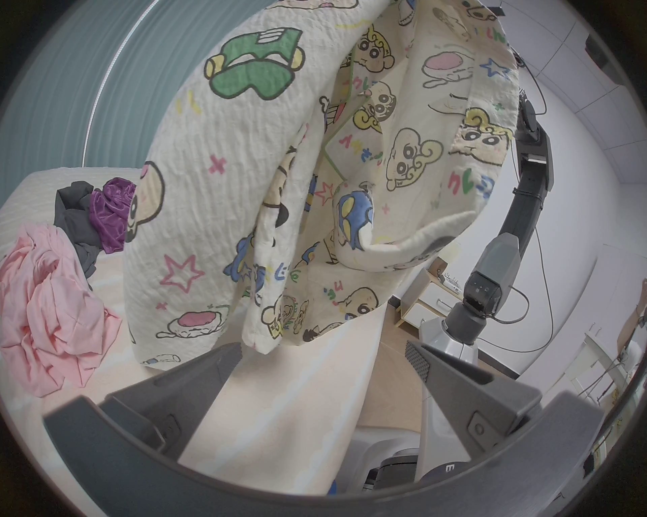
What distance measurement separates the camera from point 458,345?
0.272 m

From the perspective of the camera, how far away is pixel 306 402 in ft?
0.639

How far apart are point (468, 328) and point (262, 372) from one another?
15.17 inches

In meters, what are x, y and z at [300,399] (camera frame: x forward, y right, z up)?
(0.196, -0.030, -0.193)

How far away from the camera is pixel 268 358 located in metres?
0.236

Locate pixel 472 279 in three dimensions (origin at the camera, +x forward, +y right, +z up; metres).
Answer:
(0.291, 0.313, -0.043)

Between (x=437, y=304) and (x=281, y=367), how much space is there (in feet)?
3.933

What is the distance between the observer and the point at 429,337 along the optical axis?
1.037ft

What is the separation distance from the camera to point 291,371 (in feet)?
0.765

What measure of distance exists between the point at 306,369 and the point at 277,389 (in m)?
0.059

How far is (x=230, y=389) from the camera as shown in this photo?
16.6 centimetres

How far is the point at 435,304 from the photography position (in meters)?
1.065

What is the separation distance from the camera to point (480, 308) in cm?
26.6

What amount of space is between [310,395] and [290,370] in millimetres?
48

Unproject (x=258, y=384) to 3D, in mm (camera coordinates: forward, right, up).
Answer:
(191, -84, -167)

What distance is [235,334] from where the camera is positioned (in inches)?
9.23
